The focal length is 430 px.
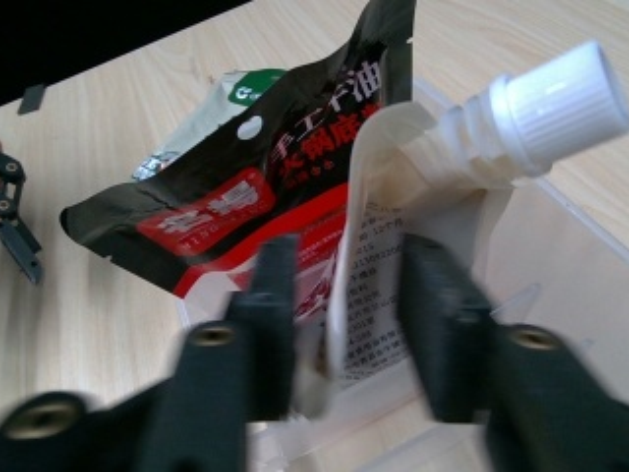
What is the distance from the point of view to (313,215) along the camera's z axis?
0.163 metres

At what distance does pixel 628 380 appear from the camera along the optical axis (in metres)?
0.144

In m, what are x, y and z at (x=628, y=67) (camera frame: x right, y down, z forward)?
(0.222, -0.119, 0.305)

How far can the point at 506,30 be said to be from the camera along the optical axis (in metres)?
0.355

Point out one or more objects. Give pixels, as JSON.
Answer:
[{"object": "screw-cap spout", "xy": [565, 109]}]

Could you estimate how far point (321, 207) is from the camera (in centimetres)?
16.3

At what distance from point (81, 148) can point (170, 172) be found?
1.043 feet

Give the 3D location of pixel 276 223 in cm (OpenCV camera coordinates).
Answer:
(-1.4, -0.5, 15.9)

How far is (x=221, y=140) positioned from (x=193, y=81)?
0.325 m

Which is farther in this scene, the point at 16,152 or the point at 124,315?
the point at 16,152

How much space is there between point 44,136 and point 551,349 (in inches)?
17.86

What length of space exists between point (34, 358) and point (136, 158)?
169 millimetres

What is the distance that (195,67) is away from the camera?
1.356 feet

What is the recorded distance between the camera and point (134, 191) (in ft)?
0.365

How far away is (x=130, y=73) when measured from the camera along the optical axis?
1.412ft

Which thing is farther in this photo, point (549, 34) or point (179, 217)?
point (549, 34)

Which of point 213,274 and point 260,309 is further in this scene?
point 213,274

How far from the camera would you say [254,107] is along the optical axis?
108 millimetres
